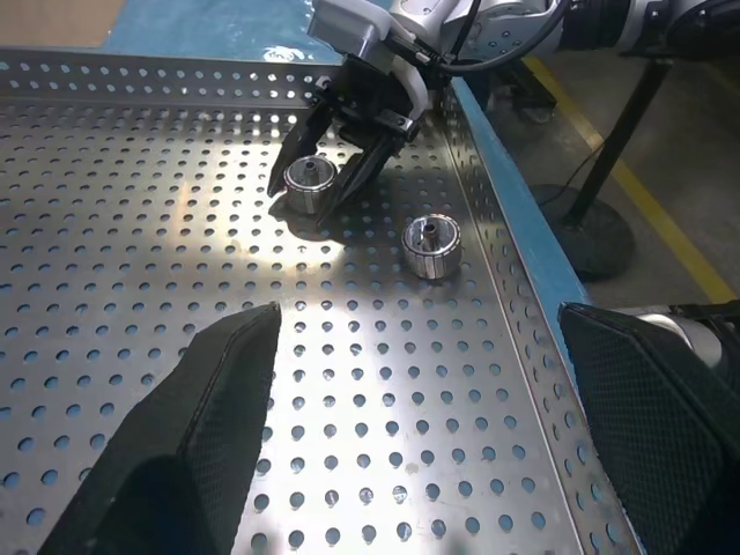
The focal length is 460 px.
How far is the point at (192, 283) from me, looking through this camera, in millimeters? The range from the camera to the point at (192, 283) is 262 mm.
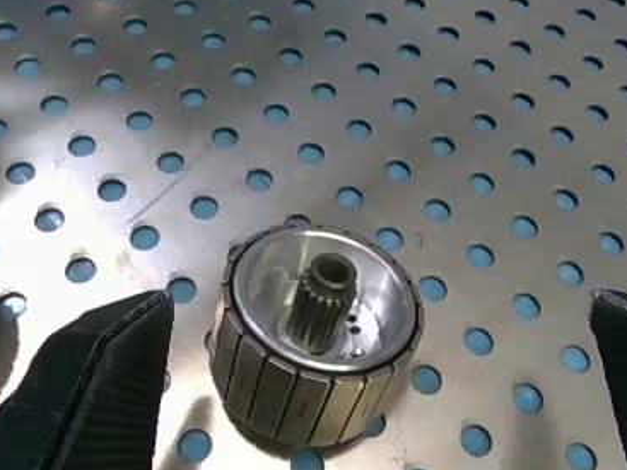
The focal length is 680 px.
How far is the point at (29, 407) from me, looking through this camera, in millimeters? The range from the camera to the point at (29, 407) is 69 mm.
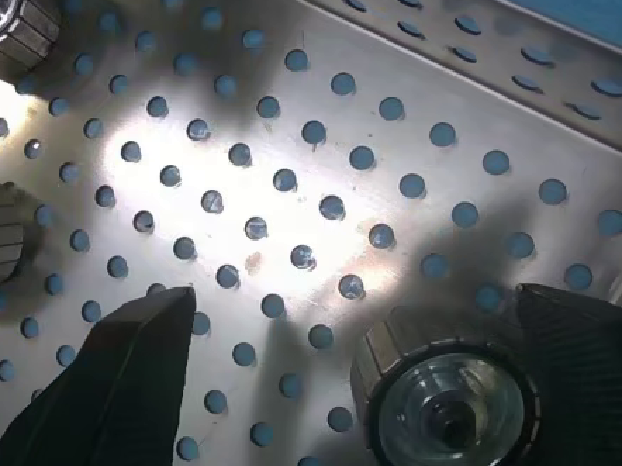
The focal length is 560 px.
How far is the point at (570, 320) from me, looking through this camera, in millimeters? The range from the camera to the point at (570, 320) is 86 mm.
